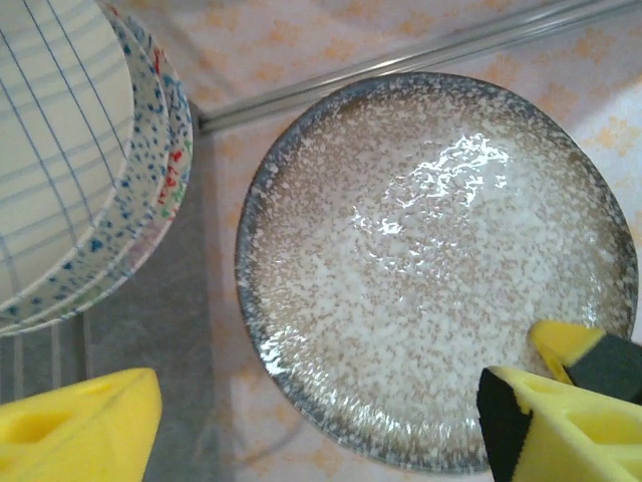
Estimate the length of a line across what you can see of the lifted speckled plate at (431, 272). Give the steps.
Physical size ≈ 26.8 cm
Edge pixels: (284, 394), (565, 133)
Apparent size = sqrt((565 - 284)^2 + (394 - 133)^2) = 384 px
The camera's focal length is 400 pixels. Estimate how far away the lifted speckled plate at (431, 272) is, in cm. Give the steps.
Distance from the camera = focal length * physical size / apparent size = 400 * 26.8 / 384 = 27.9 cm
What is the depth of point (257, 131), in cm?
75.6
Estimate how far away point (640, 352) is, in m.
0.23
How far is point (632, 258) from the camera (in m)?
0.26
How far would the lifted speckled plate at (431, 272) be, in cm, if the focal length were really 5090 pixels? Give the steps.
Distance from the camera = focal length * physical size / apparent size = 5090 * 26.8 / 384 = 355.2 cm
